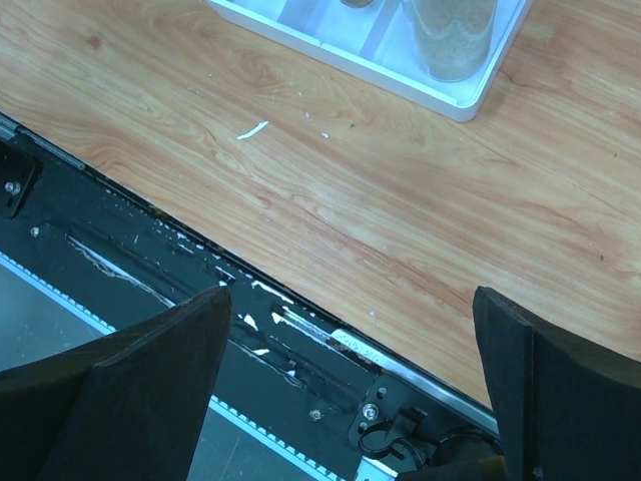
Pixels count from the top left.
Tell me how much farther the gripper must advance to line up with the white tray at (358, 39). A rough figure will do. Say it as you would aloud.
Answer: thirty centimetres
